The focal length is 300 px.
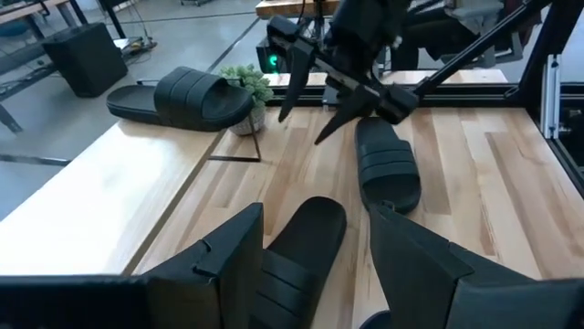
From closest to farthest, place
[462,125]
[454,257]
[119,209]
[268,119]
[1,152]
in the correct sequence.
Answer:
[454,257]
[119,209]
[462,125]
[268,119]
[1,152]

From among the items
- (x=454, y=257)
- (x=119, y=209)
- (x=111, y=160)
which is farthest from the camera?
(x=111, y=160)

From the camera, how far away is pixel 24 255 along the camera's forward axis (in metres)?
0.312

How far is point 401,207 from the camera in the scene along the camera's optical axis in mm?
449

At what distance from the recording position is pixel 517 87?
628 mm

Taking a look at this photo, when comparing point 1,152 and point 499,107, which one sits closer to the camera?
point 499,107

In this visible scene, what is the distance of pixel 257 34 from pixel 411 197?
3927 mm

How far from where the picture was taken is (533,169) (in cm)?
50.0

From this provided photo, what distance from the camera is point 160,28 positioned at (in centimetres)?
472.0

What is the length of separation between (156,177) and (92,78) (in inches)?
133.85

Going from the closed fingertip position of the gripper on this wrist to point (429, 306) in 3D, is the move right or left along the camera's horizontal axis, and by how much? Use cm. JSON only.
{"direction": "right", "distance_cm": 2.1}

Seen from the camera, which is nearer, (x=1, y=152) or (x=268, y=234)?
(x=268, y=234)

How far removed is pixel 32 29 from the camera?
3192 millimetres

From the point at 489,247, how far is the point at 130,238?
17.99 inches

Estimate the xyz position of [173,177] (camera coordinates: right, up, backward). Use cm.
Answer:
(-15.3, -1.4, -37.4)

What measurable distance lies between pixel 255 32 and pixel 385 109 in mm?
4080

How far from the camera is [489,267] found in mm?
62

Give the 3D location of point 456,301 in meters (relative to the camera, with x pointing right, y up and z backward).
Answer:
(0.032, -0.026, -0.057)

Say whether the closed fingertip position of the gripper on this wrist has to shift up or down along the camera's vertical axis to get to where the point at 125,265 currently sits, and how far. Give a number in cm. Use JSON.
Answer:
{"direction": "down", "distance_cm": 7.8}

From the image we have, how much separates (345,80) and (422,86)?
42.1 centimetres

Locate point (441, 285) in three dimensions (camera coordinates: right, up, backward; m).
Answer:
(0.031, -0.025, -0.062)

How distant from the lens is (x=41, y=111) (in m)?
2.969

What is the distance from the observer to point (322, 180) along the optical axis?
0.549 m

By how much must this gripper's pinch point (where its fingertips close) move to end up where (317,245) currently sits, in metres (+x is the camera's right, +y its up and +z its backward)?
(0.022, -0.090, -0.304)

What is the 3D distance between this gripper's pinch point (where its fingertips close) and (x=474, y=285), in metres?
0.060

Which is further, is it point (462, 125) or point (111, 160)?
point (462, 125)

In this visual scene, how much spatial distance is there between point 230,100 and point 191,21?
17.048ft
